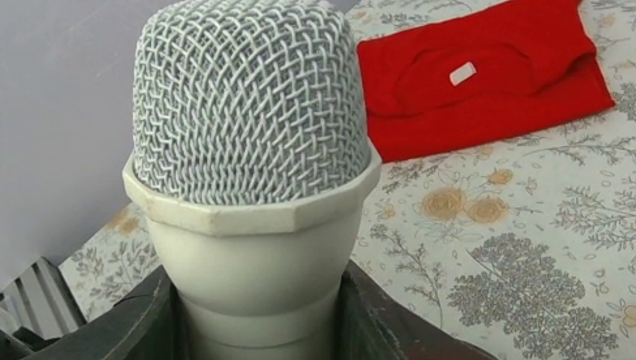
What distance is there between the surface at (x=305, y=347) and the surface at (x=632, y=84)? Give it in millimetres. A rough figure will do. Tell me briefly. It's about 526 mm.
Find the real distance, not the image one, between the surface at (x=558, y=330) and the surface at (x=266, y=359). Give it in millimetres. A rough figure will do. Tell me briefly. I'd say 352 mm.
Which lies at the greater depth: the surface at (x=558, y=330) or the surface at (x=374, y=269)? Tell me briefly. The surface at (x=374, y=269), it's more distant.
